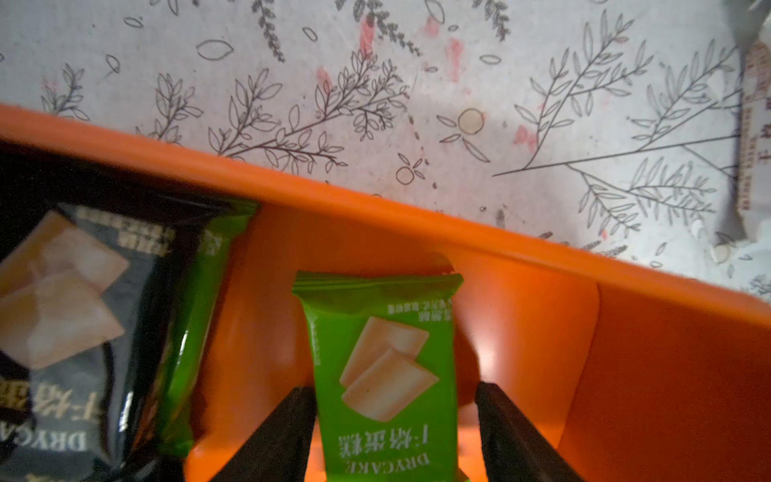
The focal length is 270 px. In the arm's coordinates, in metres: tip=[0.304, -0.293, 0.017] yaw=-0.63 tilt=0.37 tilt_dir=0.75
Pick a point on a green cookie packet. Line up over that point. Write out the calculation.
Green cookie packet: at (384, 366)
Spot straight below the gripper: (388, 394)
Error right in the image ≈ -0.003 m
Error up in the image ≈ 0.019 m
Image right, in the arm's axes = (cos(yaw), sin(yaw)) = (cos(-0.63), sin(-0.63)) = (0.808, -0.589)
Image up, in the arm's axes = (-sin(yaw), cos(yaw)) = (0.589, 0.808)
Move = error right · image right + error up · image up = -0.003 · (0.808, -0.589) + 0.019 · (0.589, 0.808) = (0.009, 0.017) m
Goal = tip + move = (0.304, -0.293) + (0.009, 0.017) = (0.313, -0.276) m
Length of the move = √(0.009² + 0.017²) = 0.019 m
Lined up to begin with (within 0.02 m)? 0.019 < 0.02, so yes
